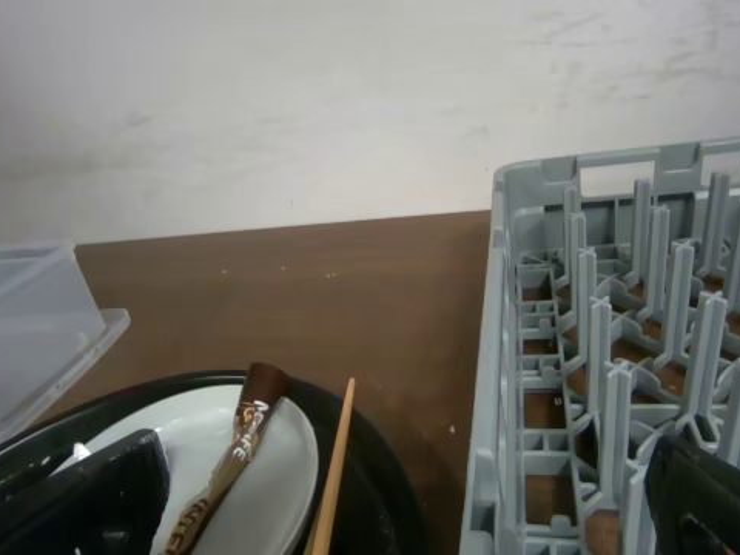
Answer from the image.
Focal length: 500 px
Along the tool axis, the black round tray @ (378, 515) sits beyond the tool tip by 12.5 cm.
Before approaching the black round tray, the arm must first move 1.2 cm left and 16.5 cm down.
